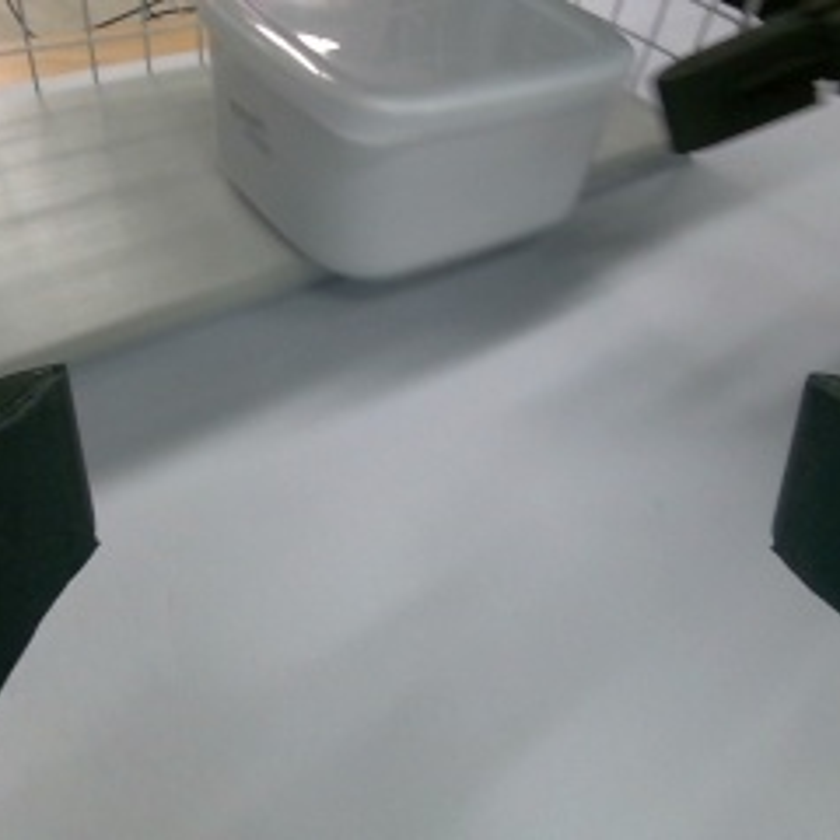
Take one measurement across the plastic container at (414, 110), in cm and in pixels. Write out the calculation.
Real size ≈ 12.8 cm
Edge pixels: (218, 140), (596, 140)
Size in pixels = 596 - 218 = 378 px
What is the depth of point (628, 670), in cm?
18.4
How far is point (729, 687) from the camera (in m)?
0.184
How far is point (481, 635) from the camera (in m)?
0.186
